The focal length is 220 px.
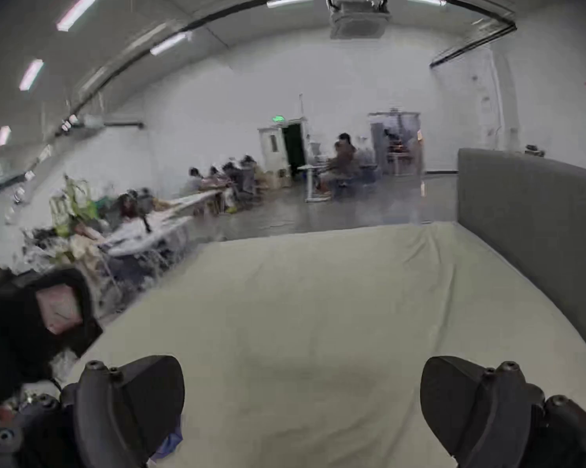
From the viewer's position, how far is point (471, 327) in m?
0.504

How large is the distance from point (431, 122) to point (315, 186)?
4.749m

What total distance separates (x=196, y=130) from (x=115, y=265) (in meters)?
6.597

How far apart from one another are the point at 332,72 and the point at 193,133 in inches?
202.82

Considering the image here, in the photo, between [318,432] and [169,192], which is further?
[169,192]

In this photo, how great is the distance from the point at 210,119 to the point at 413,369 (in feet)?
27.452

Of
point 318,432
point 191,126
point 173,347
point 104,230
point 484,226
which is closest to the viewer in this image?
point 318,432

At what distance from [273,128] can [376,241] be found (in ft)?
21.829

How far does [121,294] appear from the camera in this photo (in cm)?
211.6

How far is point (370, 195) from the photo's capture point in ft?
15.314

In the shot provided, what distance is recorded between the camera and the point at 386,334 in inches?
23.42

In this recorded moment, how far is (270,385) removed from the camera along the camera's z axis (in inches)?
19.94

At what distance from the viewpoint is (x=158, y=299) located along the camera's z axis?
102.6 centimetres

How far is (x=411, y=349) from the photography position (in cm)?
51.3

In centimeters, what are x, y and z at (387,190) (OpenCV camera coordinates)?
(218.2, -104.8, 487.9)

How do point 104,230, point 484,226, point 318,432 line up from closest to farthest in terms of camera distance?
1. point 318,432
2. point 484,226
3. point 104,230

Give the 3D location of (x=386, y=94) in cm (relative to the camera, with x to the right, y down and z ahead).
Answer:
(285.7, -443.4, 576.7)

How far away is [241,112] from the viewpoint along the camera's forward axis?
667.0 centimetres

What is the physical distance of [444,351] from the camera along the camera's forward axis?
469 mm

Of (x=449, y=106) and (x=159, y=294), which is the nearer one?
(x=159, y=294)

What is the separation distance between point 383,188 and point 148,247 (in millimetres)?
5129

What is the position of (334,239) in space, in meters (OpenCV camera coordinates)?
(0.254, 0.032, 1.359)
